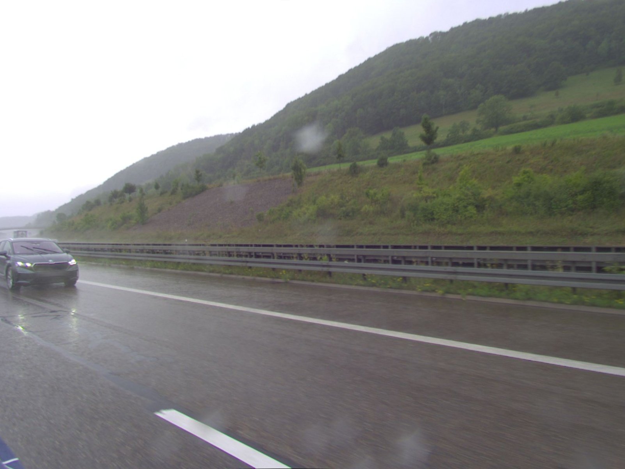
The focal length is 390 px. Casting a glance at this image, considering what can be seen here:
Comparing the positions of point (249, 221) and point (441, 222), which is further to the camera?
point (249, 221)

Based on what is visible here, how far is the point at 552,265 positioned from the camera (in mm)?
9678

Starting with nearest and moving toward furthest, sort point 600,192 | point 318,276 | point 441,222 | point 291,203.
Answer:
point 318,276 < point 600,192 < point 441,222 < point 291,203

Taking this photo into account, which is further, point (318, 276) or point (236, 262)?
point (236, 262)

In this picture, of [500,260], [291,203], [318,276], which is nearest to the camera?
[500,260]

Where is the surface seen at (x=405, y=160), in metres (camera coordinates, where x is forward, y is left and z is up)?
(56.40, -13.13, 10.32)

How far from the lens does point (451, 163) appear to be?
48.9 meters

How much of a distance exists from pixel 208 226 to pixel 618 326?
59.0 meters

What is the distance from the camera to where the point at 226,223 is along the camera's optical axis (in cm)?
6014

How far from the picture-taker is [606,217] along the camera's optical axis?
28.0m

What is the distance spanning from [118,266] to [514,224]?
2861 cm

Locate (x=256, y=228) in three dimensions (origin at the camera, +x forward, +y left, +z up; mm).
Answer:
(50859, 7372, 799)

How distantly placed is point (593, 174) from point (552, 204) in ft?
10.5

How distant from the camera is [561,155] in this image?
3982 cm

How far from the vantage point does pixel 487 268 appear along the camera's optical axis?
961 cm

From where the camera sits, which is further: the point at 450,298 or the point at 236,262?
the point at 236,262

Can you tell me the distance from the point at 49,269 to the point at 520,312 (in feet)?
42.8

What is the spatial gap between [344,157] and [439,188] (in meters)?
24.0

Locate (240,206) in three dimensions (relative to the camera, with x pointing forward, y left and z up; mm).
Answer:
(67952, 12783, 4877)

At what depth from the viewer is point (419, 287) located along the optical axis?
10804 mm

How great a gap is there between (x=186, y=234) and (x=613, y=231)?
52.5 meters

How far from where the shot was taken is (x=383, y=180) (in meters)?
51.9

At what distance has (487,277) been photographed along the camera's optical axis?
9626 millimetres
